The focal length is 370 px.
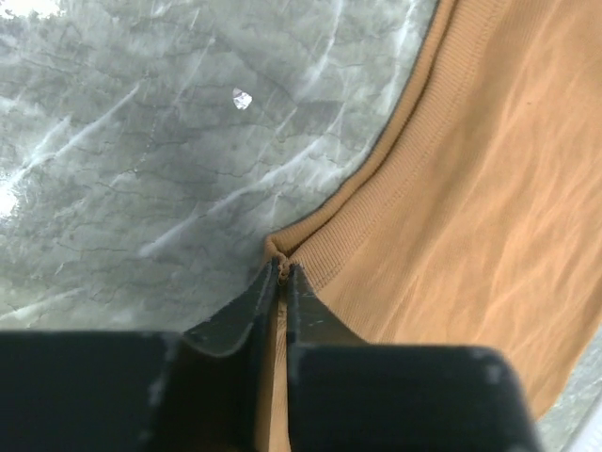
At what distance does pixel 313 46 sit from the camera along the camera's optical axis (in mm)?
134

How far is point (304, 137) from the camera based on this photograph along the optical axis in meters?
0.146

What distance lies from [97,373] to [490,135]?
19.8cm

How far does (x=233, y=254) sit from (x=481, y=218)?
143 millimetres

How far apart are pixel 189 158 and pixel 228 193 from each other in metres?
0.020

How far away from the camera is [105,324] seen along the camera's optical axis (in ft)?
0.449

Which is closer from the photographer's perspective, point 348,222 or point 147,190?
point 147,190

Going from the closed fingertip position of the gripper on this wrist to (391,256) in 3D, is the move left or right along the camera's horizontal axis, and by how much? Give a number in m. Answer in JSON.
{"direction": "right", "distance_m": 0.053}

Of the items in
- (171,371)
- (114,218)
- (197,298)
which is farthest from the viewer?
(197,298)

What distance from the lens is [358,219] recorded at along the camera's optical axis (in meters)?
0.170

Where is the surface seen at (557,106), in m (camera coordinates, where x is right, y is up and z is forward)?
(0.144, 0.068, 0.203)

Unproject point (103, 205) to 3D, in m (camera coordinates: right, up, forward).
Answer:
(-0.065, 0.008, 0.121)

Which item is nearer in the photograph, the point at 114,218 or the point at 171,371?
the point at 171,371

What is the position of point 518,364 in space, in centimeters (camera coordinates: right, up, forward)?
(18.4, -11.5, 30.6)

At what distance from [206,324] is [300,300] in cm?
2.7

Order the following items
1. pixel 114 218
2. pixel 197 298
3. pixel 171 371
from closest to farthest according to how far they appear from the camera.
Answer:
pixel 171 371
pixel 114 218
pixel 197 298

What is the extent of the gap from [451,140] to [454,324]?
0.404ft

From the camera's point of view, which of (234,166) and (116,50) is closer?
(116,50)

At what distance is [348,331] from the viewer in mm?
82

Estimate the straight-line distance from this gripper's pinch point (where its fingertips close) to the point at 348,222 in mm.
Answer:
39

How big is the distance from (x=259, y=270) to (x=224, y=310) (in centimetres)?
6.4

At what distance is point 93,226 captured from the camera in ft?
0.401

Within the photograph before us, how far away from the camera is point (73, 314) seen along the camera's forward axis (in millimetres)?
130

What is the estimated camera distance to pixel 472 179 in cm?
18.9

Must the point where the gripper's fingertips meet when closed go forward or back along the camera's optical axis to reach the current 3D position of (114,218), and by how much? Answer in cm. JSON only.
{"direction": "back", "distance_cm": 2.5}

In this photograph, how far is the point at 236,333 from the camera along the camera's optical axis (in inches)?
3.10

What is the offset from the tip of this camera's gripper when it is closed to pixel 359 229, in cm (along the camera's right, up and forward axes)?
(3.4, 1.7, 2.3)
